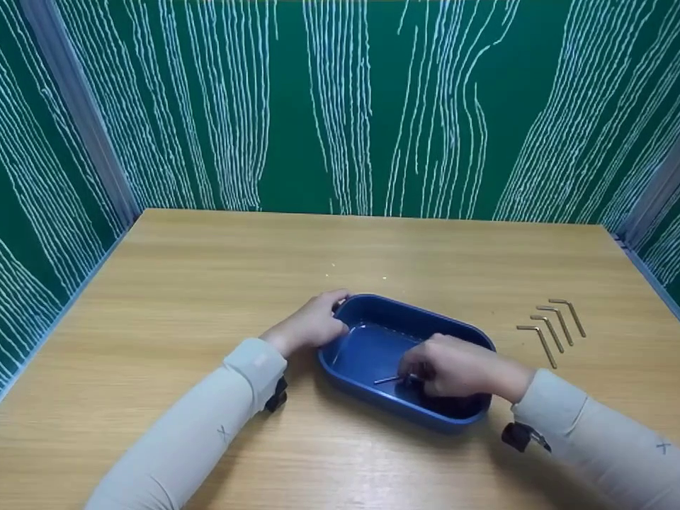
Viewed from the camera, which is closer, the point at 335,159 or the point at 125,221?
the point at 335,159

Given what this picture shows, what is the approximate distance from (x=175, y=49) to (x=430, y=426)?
0.759 metres

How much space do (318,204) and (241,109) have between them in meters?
0.266

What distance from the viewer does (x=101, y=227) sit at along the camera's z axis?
2.798ft

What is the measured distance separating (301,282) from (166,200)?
430mm

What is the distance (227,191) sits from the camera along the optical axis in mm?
880

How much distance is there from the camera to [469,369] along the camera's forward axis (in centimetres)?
45.4

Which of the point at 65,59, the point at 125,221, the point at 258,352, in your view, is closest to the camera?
the point at 258,352

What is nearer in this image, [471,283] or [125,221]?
[471,283]

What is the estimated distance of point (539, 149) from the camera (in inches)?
30.54

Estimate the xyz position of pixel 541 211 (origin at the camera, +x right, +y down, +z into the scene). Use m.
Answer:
(0.478, -0.104, 0.883)

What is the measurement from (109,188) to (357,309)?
2.108 feet

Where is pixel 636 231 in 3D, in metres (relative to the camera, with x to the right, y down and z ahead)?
(0.696, -0.055, 0.872)

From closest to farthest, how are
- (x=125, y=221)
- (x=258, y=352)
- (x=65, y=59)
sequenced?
(x=258, y=352) < (x=65, y=59) < (x=125, y=221)

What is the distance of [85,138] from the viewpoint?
0.772 meters

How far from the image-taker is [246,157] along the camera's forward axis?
81.9 cm

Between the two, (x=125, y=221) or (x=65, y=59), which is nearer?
(x=65, y=59)

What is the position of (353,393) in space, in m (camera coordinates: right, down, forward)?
(0.021, 0.207, 0.560)

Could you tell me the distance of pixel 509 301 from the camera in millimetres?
702

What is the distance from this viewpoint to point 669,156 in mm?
776

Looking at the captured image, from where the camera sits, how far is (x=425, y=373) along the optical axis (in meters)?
0.546

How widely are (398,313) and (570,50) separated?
1.791 feet

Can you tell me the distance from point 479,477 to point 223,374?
0.345 metres
